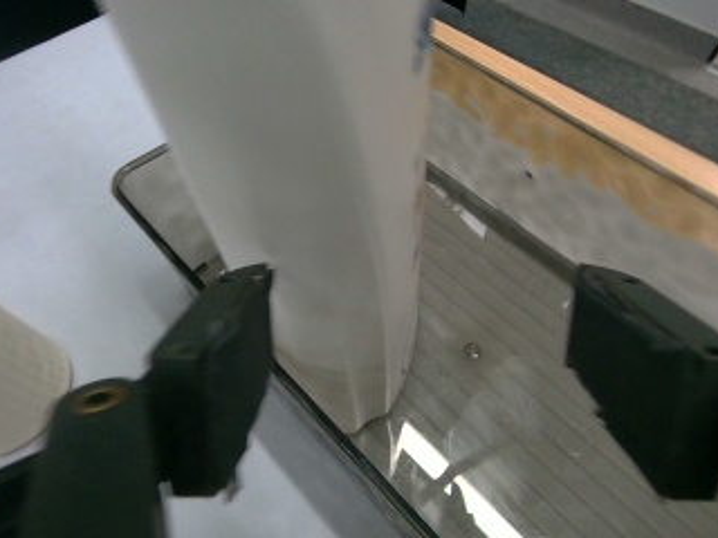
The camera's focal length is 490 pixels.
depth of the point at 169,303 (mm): 246
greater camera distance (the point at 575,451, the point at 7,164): point at 7,164
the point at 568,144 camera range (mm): 202
